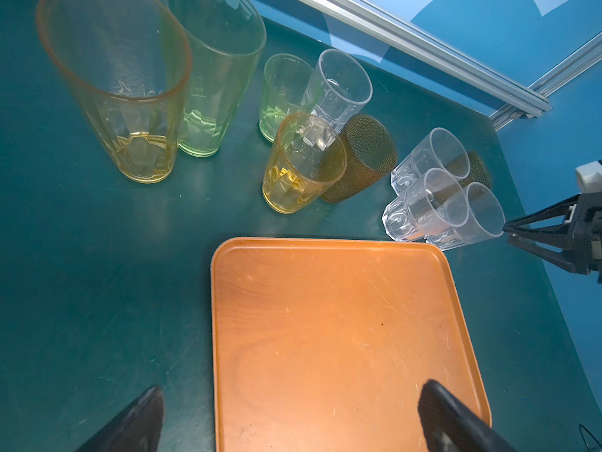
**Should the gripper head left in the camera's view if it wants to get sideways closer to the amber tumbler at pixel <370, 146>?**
No.

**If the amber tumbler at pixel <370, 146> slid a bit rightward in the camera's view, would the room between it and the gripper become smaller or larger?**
Larger.

